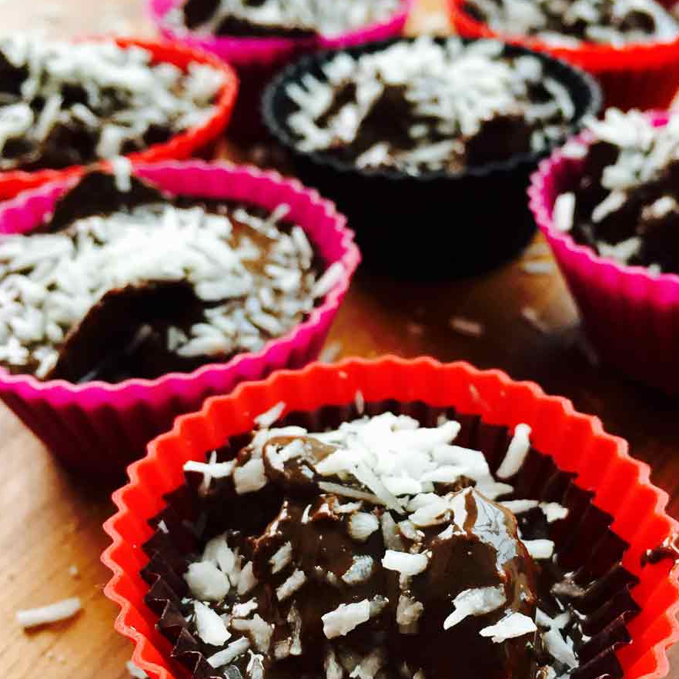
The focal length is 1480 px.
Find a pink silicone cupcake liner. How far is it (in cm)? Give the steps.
Pixel: (275, 49)
Opposite edges: (161, 35), (410, 9)
Size in pixels = sqrt((410 - 161)**2 + (35 - 9)**2) = 250 px
Actual size ~ 6.4 cm
Depth = focal length * actual size / size in pixels = 1480 * 6.4 / 250 = 37.9 cm
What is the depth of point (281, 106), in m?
0.342
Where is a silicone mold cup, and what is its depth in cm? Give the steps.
Pixel: (426, 199)
Opposite edges: (296, 171), (523, 199)
Size in pixels = sqrt((523 - 296)**2 + (199 - 171)**2) = 229 px
Actual size ~ 5.0 cm
Depth = focal length * actual size / size in pixels = 1480 * 5.0 / 229 = 32.3 cm
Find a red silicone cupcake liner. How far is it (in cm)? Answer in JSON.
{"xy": [628, 61], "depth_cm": 36.0}
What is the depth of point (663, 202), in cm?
28.5
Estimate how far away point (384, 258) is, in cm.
33.2
